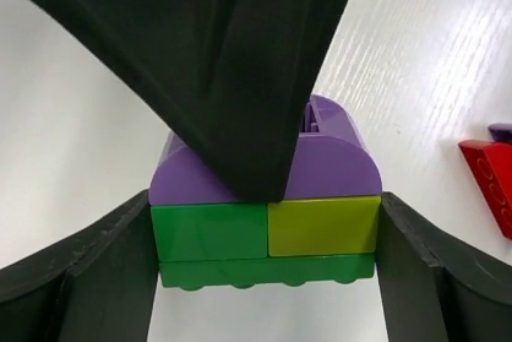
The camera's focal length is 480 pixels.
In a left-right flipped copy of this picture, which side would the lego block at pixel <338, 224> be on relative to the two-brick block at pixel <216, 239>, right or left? left
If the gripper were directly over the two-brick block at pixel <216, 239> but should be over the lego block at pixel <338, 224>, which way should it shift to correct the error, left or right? right
